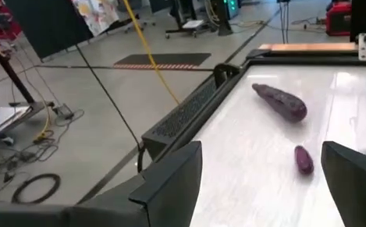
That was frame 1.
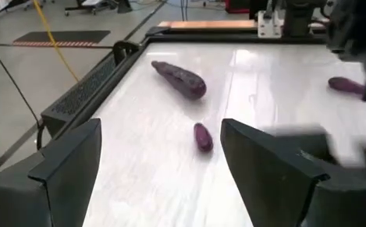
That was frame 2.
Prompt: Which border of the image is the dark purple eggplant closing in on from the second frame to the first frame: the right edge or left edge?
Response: Right edge

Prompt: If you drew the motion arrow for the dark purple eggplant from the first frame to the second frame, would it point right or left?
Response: Left

